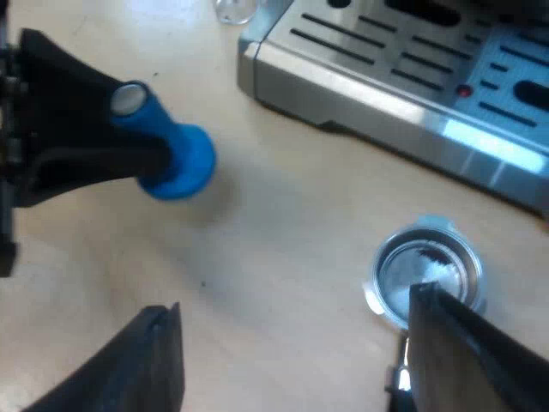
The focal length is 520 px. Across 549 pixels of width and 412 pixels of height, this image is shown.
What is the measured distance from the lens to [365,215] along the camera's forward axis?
37.2cm

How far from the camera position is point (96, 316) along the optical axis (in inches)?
14.21

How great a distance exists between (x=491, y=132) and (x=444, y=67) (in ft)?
0.185

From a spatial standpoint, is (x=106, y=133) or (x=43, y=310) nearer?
(x=106, y=133)

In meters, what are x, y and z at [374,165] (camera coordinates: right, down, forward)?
(0.068, -0.037, 0.389)

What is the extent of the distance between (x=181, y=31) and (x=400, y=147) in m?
0.230

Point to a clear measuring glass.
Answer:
(233, 8)

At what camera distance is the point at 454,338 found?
9.4 cm

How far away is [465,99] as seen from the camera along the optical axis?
13.27 inches

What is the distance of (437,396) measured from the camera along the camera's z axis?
10.4 centimetres

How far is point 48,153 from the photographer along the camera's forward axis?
229 mm

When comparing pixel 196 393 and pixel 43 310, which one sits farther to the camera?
pixel 43 310

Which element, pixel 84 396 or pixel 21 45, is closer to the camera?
pixel 84 396

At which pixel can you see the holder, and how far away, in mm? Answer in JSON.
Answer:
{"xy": [424, 270], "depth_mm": 302}

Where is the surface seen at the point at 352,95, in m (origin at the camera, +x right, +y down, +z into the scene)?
(0.048, -0.081, 0.354)

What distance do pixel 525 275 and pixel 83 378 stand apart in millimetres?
323

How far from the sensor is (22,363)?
352 millimetres

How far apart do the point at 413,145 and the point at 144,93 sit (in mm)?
180

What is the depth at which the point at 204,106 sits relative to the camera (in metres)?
0.427
